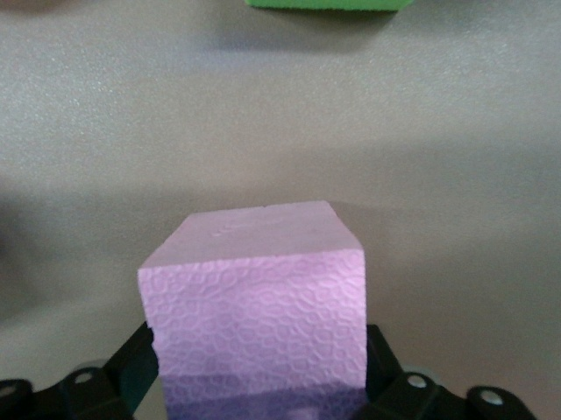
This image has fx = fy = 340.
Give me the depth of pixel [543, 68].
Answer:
5.5 inches
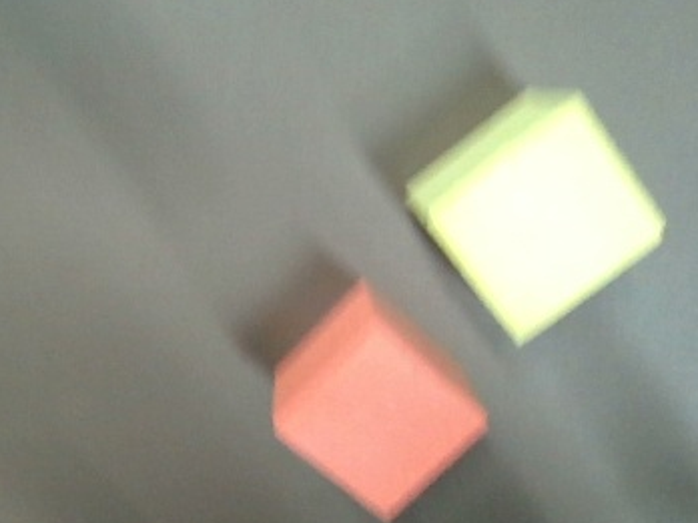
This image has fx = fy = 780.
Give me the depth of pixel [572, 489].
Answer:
15.2 inches
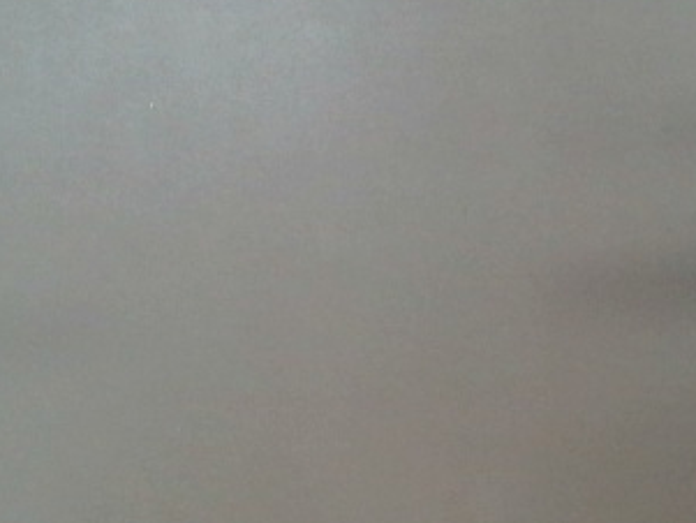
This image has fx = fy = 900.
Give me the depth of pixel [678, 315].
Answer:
22.4 inches
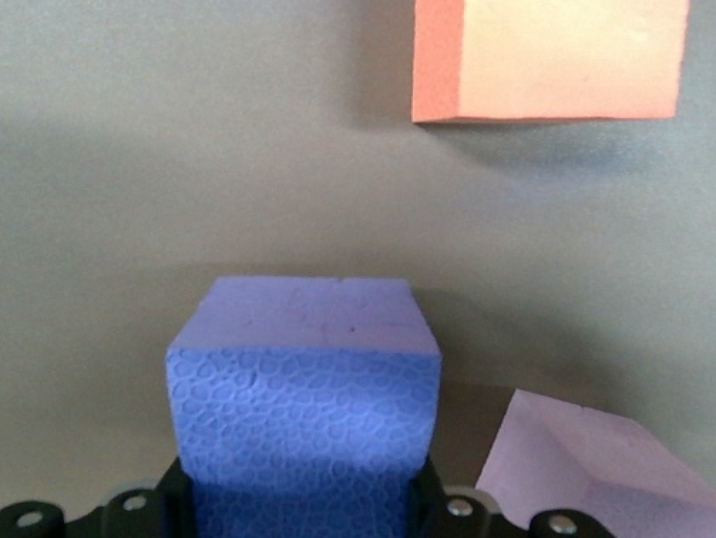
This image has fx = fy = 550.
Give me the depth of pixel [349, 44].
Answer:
7.6 inches
